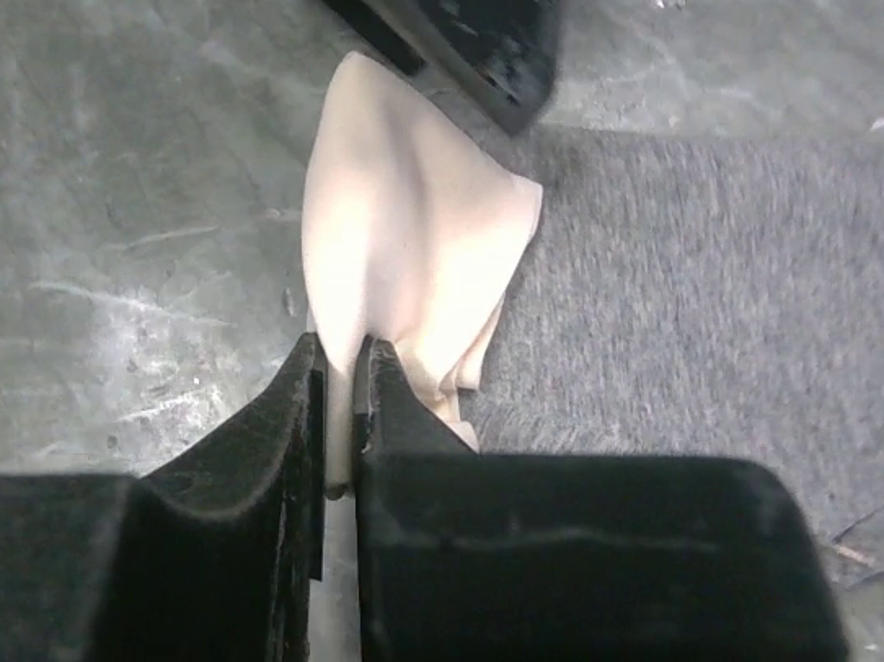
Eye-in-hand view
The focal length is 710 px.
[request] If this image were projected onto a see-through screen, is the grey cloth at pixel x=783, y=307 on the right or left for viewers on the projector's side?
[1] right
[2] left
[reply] [1]
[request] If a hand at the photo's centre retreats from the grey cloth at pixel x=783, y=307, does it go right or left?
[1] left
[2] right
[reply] [1]
